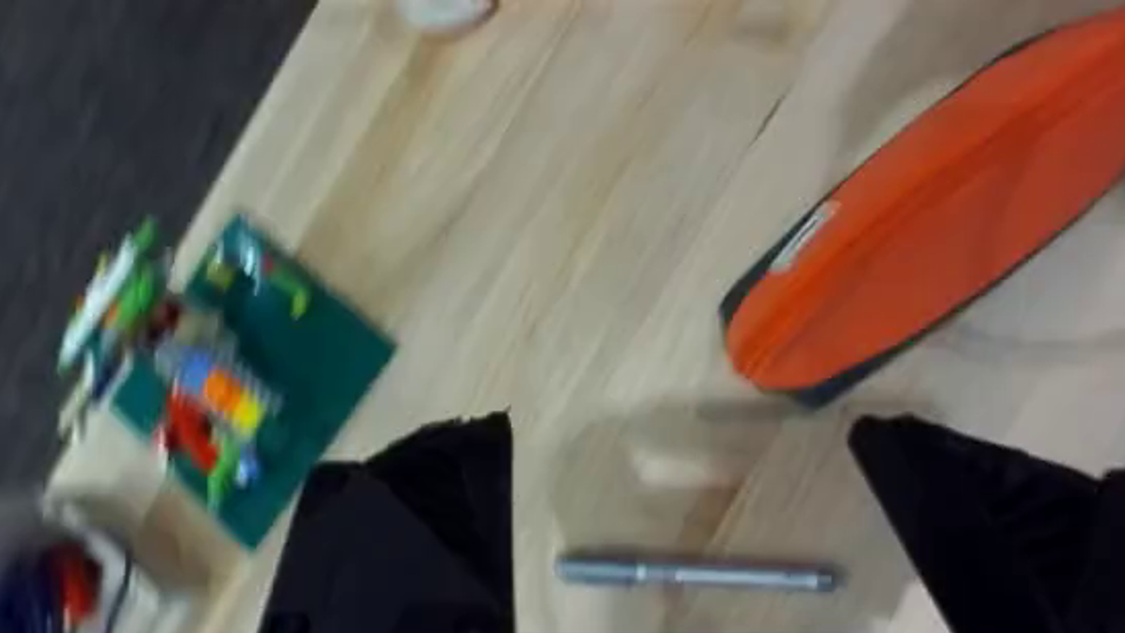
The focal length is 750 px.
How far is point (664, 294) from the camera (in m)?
0.421
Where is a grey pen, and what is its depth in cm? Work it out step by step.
Pixel: (696, 576)
Endpoints: (555, 567), (836, 575)
Apparent span = √((836 − 555)² + (575 − 567)²) = 281 px
Physical span ≈ 14.2 cm
Distance = focal length × physical span / apparent span = 750 × 14.2 / 281 = 37.9 cm
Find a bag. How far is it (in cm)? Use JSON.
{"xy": [949, 196], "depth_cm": 29.8}
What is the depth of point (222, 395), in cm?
41.6
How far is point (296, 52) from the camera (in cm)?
52.0
